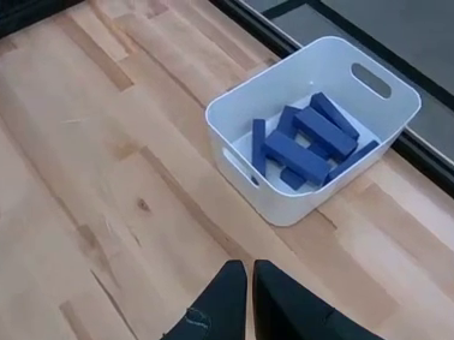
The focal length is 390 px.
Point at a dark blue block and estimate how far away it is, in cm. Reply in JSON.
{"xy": [311, 121], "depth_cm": 44.4}
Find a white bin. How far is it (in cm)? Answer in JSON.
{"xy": [314, 71], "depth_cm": 46.2}
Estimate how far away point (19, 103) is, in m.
0.51
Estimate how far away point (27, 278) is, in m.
0.40
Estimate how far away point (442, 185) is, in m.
0.43
